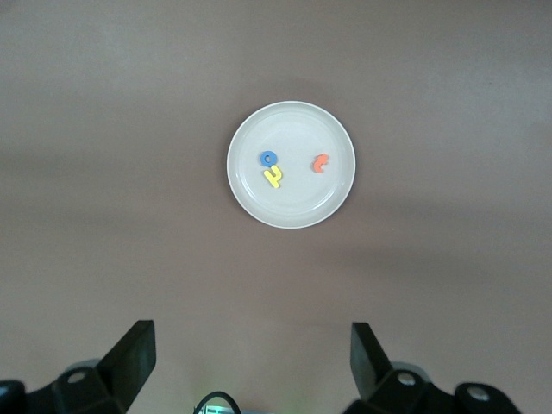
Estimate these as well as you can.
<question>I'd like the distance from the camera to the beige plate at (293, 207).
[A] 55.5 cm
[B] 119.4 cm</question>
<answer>A</answer>
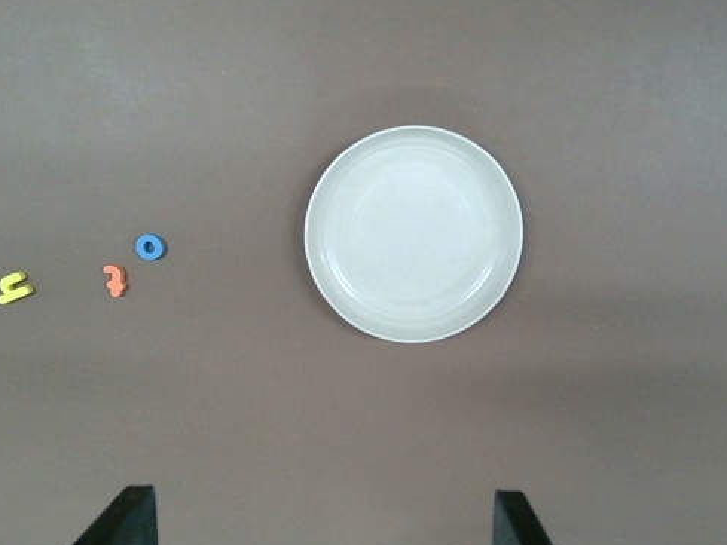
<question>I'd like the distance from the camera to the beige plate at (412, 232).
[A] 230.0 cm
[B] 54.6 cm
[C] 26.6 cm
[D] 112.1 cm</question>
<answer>B</answer>
